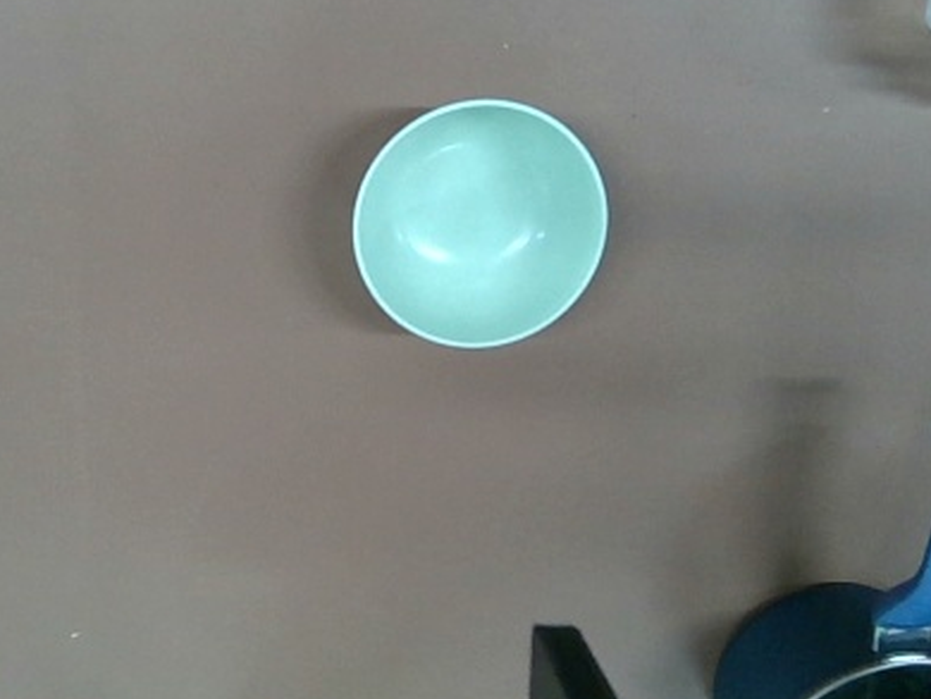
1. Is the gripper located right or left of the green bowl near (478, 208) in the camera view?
left
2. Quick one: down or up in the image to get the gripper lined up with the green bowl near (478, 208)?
up
